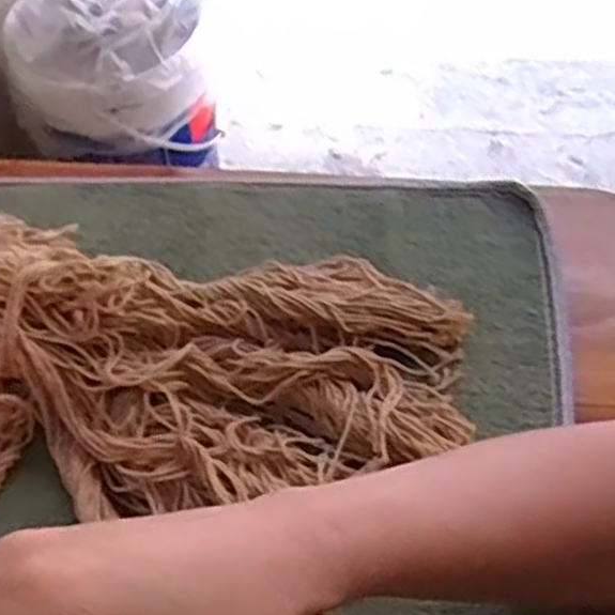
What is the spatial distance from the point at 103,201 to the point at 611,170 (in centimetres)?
115.3

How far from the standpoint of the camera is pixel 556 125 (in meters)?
1.562

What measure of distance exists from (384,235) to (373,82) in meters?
1.157

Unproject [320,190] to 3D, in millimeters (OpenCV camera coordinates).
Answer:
(8, -76, 560)

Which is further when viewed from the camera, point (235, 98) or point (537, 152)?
point (235, 98)

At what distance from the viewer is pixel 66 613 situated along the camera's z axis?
201mm

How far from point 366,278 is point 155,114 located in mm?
842

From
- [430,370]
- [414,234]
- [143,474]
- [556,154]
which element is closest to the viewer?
[143,474]

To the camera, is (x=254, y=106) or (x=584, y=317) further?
(x=254, y=106)

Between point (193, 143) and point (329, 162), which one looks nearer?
point (193, 143)

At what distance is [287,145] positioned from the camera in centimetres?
163.0

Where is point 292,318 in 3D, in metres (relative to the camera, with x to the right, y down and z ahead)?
(-0.008, 0.006, 0.462)

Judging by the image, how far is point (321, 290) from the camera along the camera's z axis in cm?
46.9

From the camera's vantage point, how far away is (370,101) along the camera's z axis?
1.598m

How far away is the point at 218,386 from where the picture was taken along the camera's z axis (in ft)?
1.486

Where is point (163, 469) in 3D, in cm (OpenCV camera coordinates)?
(-7.3, 8.1, 42.4)

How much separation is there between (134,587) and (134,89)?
1070 millimetres

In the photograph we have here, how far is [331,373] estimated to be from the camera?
45.2 cm

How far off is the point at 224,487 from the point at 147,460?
0.135 feet

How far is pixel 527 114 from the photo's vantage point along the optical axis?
159.0 cm

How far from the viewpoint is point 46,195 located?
0.577 meters

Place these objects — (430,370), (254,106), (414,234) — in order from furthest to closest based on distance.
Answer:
(254,106)
(414,234)
(430,370)

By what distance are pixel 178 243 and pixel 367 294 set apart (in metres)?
0.144
